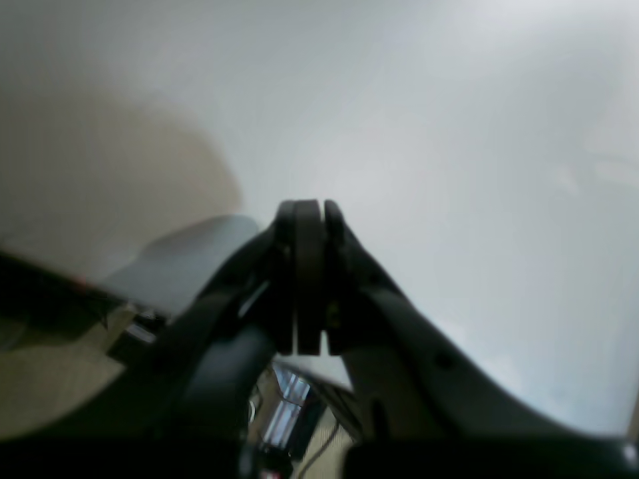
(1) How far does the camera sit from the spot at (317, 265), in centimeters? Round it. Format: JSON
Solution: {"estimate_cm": 10}
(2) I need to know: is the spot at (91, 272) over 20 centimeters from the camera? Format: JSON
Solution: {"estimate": false}
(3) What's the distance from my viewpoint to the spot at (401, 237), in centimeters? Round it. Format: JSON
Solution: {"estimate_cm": 16}
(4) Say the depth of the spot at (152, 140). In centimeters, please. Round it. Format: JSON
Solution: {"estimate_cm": 12}
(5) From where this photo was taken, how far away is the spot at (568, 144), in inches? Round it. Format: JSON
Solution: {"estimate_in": 7}
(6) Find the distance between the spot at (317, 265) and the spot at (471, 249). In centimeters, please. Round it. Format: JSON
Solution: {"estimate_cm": 10}
